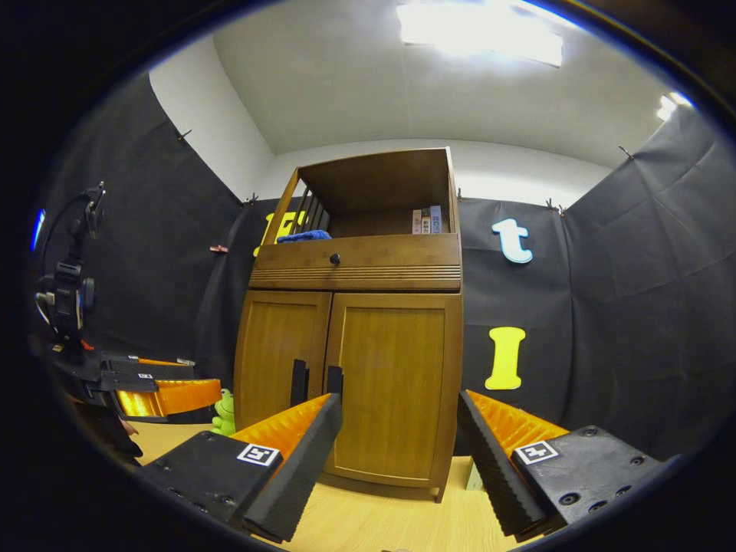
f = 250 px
Distance of the surface at (208,156) from the lens? A rough figure will do.

1.55 meters

Please report the distance between the lens and the surface at (269,309). A rough figure will do.

0.60 meters

what is the distance from camera to the surface at (401,176) minus the distance to the surface at (445,295)
A rough figure will do.

0.42 meters

Would the surface at (441,276) be farther from the viewpoint than the surface at (262,287)? Yes or no?

No

Give me the depth of the surface at (448,105). A rough figure will do.

1.62 meters

Find the distance between the surface at (448,105) and the surface at (208,156). A rough figure will do.

2.15 meters

